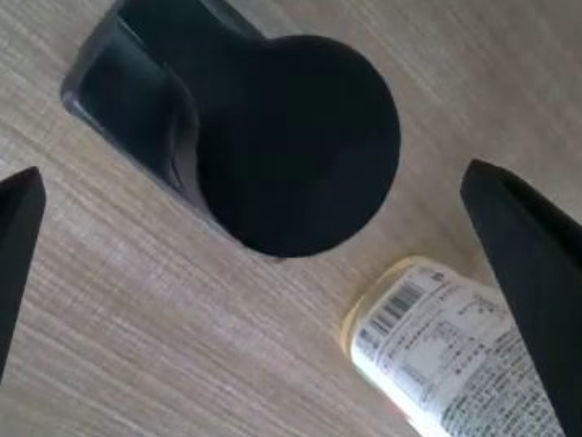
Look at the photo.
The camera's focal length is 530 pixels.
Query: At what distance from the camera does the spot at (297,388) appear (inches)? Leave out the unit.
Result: 9.8
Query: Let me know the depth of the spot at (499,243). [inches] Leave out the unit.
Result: 4.6
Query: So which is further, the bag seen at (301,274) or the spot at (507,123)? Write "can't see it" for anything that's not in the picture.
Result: can't see it
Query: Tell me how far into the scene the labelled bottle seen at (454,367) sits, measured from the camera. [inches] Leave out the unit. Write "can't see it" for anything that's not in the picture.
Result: 7.6
